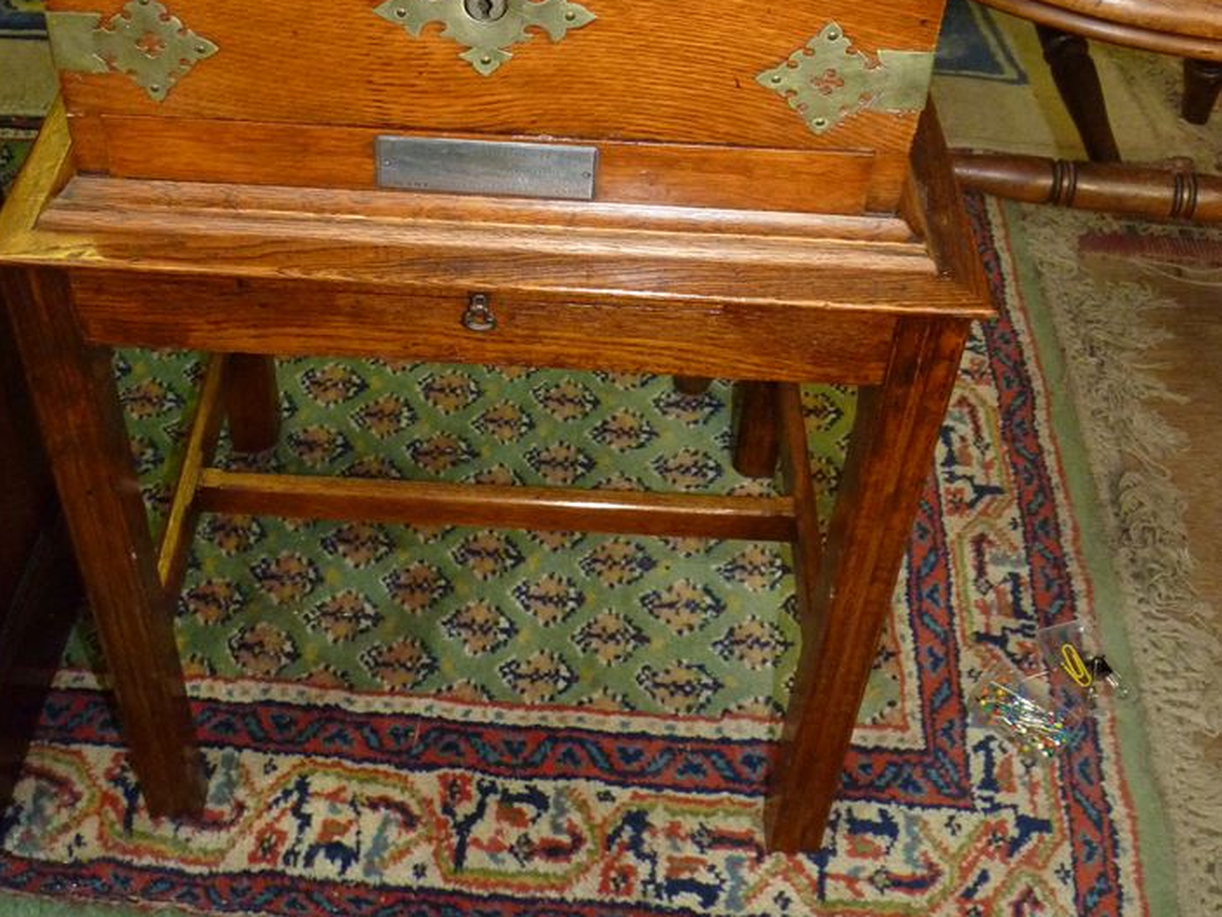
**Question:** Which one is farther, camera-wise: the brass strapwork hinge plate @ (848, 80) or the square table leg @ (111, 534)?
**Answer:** The square table leg.

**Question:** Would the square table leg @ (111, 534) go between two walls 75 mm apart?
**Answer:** Yes.

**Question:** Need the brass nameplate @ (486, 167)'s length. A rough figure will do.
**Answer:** Around 95 mm.

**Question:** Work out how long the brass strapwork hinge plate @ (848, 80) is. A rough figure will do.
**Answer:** Around 71 mm.

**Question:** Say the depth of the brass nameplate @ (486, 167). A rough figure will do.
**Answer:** Around 1011 mm.

